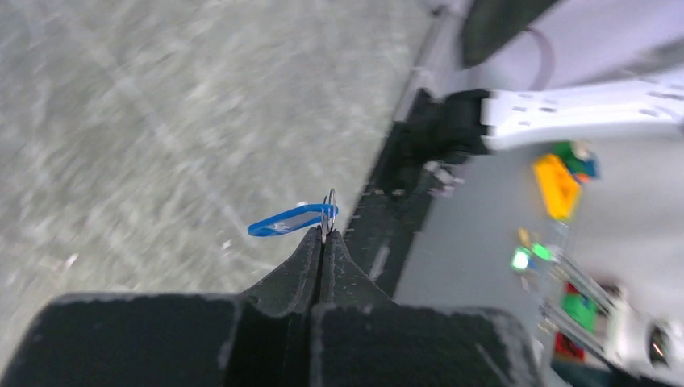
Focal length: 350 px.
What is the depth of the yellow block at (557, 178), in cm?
79.5
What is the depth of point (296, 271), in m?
0.10
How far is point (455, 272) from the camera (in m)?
0.59
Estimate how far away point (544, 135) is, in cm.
39.7
